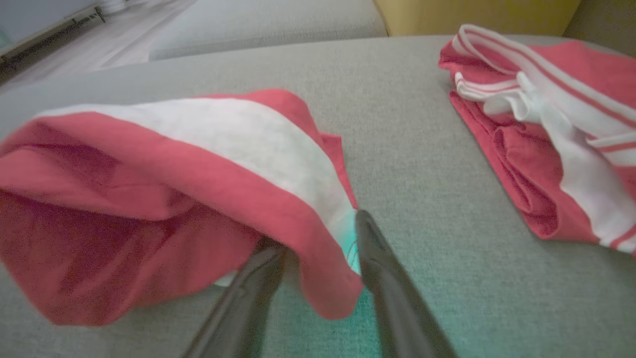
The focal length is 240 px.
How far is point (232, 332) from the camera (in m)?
0.062
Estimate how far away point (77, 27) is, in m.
2.252
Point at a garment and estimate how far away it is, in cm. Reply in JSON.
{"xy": [149, 187], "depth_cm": 10.4}
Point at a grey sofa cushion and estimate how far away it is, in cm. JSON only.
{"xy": [528, 297], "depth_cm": 11.9}
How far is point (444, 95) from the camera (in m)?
0.217
